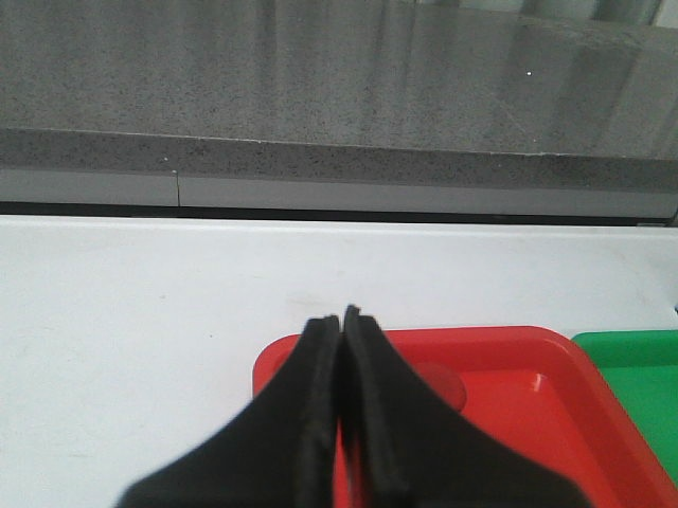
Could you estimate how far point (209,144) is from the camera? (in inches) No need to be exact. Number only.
20
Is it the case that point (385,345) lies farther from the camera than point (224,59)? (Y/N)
N
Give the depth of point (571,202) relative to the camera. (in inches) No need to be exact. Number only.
24
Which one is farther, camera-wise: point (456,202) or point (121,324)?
point (456,202)
